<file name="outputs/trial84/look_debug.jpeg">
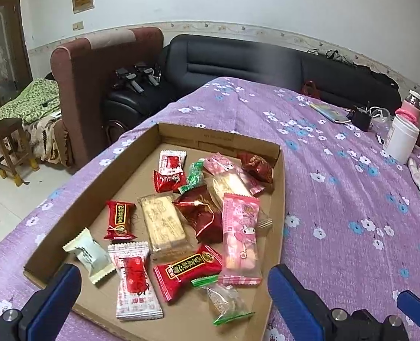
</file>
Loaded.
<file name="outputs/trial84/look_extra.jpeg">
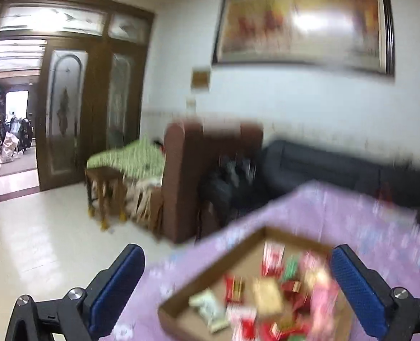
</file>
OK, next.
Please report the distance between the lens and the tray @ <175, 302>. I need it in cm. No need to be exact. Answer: 24 centimeters
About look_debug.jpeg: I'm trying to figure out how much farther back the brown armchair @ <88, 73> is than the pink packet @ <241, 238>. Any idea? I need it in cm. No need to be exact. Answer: 89 centimeters
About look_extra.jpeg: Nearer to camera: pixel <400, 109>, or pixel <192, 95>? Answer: pixel <400, 109>
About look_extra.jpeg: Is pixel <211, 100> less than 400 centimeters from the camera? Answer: yes
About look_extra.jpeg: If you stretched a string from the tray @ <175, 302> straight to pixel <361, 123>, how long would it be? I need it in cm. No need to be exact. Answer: 188 centimeters
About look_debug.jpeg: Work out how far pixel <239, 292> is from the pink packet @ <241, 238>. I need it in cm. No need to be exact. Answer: 5 centimeters
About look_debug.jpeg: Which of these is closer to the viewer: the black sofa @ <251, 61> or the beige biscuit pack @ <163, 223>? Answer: the beige biscuit pack
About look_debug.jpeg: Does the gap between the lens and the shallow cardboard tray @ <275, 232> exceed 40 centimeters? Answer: no
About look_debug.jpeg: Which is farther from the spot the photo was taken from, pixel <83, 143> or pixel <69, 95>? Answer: pixel <83, 143>
